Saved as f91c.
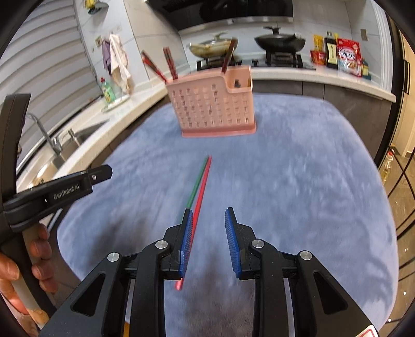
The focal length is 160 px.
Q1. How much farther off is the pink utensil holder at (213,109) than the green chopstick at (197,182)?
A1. 4.7 cm farther.

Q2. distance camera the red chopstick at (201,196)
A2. I'd estimate 25.5 cm.

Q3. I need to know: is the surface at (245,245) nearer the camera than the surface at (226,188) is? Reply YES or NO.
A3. YES

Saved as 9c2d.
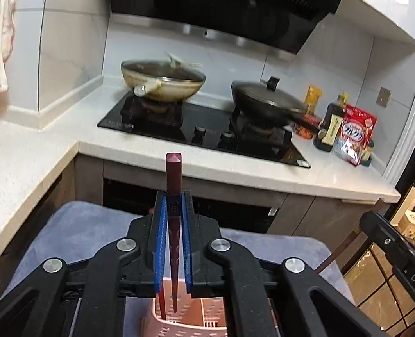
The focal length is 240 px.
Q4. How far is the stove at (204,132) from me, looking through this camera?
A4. Looks like 79.6 cm.

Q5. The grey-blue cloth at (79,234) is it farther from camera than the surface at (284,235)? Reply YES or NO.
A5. NO

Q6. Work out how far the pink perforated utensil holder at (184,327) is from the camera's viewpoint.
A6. Close to 22.1 cm.

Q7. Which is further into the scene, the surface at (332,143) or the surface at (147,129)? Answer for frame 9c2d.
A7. The surface at (332,143).

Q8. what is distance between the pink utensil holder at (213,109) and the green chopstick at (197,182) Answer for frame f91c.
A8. It comes to 16.2 cm.

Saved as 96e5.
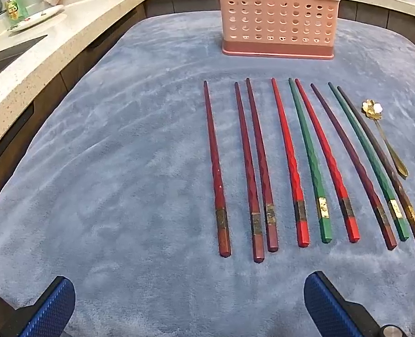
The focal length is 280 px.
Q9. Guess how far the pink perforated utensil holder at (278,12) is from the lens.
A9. 36.6 cm.

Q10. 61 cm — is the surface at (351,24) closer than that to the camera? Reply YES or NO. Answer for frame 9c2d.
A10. NO

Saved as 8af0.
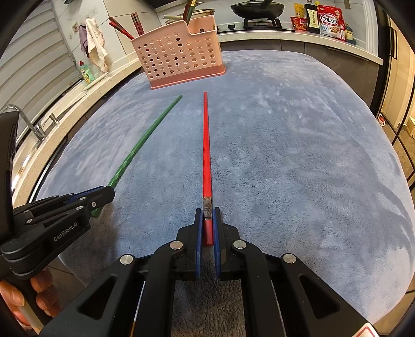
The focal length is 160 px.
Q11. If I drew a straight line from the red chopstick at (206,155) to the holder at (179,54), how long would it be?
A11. approx 26.0 cm

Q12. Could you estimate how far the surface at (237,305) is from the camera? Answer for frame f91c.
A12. About 13.5 cm from the camera.

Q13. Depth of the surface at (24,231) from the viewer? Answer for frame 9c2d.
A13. Maybe 38.2 cm.

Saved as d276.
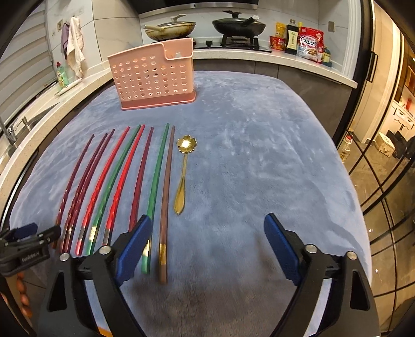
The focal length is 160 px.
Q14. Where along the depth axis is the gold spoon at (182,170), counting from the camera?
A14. Somewhere near 20.8 cm.

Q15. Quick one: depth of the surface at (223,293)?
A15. 11.7 cm from the camera.

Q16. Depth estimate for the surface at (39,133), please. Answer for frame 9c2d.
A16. About 57.2 cm from the camera.

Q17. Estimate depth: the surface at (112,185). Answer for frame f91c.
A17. Approximately 32.6 cm.

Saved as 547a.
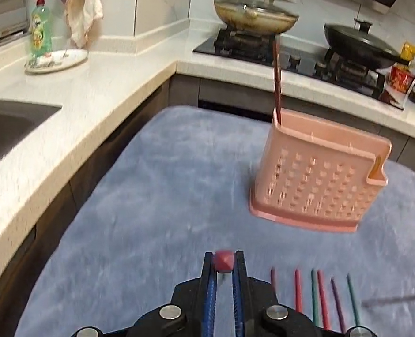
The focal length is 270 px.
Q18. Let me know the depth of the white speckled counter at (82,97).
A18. 51.7 cm or so.

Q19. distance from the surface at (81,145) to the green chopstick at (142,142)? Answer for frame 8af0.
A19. It's about 20.3 cm.

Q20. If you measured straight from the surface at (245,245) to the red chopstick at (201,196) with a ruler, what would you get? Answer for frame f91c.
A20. ~18.0 cm

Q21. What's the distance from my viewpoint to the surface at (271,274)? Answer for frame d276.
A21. Estimated at 12.5 cm.

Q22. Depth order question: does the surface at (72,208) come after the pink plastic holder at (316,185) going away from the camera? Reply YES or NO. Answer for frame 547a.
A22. YES

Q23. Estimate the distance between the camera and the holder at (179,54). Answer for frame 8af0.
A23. Somewhere near 26.4 cm.

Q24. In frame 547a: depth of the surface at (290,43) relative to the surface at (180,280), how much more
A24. 86.5 cm behind.

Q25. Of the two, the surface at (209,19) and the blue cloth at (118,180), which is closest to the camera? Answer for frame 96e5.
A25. Pretty sure it's the blue cloth at (118,180).

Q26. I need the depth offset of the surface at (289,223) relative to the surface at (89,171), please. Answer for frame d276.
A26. Roughly -5.6 cm.

